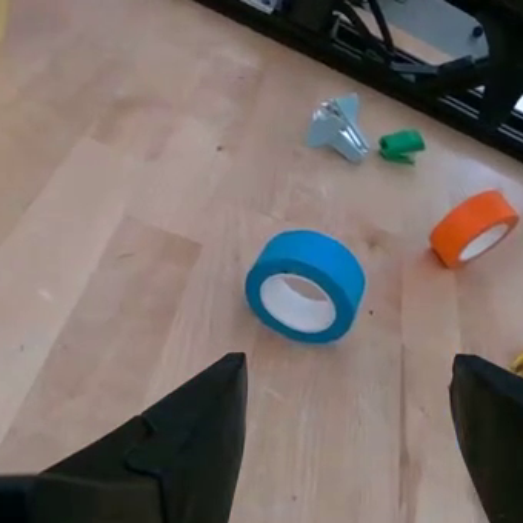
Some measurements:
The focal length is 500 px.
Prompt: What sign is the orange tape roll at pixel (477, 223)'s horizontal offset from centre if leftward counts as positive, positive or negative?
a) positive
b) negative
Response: b

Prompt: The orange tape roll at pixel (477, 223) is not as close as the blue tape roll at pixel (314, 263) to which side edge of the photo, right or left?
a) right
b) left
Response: b

